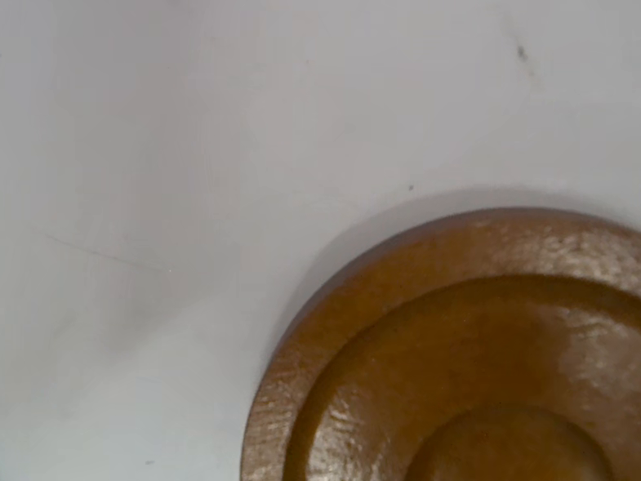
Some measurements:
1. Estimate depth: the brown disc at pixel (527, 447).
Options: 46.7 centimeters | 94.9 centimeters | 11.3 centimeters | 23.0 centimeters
11.3 centimeters
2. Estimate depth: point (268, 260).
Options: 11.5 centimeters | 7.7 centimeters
11.5 centimeters
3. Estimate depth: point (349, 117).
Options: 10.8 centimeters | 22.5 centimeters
10.8 centimeters
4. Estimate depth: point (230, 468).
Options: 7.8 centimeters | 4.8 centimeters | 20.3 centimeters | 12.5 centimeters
12.5 centimeters
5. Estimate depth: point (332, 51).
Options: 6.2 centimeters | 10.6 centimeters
10.6 centimeters
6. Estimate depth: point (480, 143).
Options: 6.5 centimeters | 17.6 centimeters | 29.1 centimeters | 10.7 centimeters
10.7 centimeters
